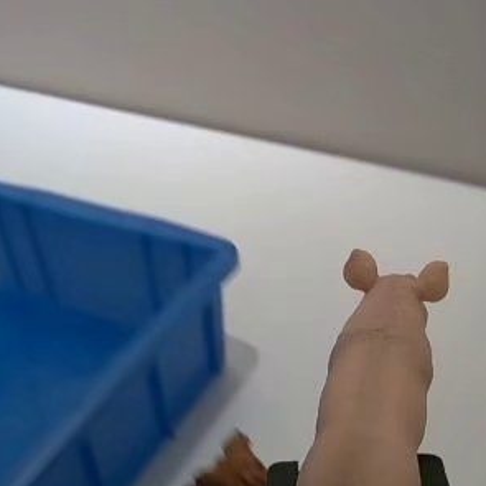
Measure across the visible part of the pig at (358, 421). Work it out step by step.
Actual size ≈ 2.7 cm
Edge pixels: (318, 416), (424, 431)
Apparent size = √((424 - 318)² + (431 - 416)²) = 107 px
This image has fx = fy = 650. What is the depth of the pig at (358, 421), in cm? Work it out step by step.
Depth = focal length × actual size / apparent size = 650 × 2.7 / 107 = 16.4 cm
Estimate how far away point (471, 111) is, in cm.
49.7
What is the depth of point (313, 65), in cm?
52.2
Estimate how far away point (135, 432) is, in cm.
27.9
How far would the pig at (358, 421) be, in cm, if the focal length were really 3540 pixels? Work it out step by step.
Depth = focal length × actual size / apparent size = 3540 × 2.7 / 107 = 89.3 cm
